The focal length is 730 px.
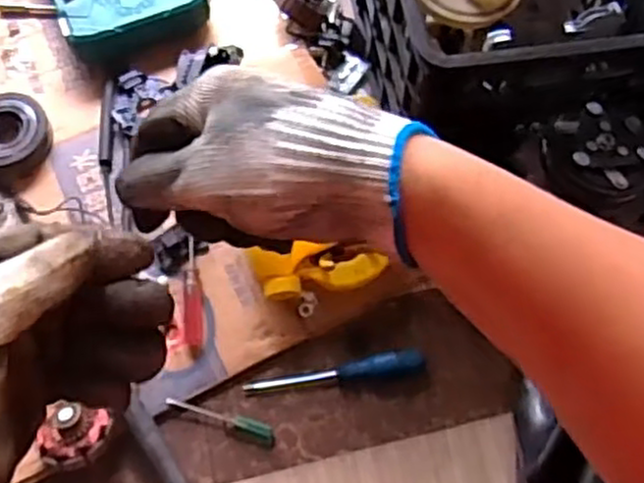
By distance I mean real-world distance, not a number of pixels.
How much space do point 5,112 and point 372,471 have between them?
0.62m

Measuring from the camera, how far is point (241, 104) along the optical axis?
29.6cm

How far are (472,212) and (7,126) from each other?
802 mm

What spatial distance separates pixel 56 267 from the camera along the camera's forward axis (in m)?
0.29

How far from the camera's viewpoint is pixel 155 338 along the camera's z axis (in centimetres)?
32.7

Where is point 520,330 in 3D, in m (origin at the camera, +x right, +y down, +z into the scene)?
(0.079, 0.033, 0.299)

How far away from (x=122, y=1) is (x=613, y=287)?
85.1cm

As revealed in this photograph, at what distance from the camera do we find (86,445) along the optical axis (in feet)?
2.52

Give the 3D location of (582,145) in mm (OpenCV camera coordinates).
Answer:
(264, -99, 734)

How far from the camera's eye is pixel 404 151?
28.3 centimetres

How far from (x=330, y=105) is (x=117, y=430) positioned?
0.62 meters

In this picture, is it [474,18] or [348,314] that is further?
[348,314]

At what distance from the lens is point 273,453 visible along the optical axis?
0.83 meters

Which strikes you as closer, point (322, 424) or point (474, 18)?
point (474, 18)

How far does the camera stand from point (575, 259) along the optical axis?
0.27m

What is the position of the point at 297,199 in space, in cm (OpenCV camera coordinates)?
(-0.9, -1.8, 28.8)

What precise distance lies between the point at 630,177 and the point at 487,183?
522mm

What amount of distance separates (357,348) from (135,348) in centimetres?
56.6

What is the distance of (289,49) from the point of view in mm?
1004

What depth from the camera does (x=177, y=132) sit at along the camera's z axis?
321mm
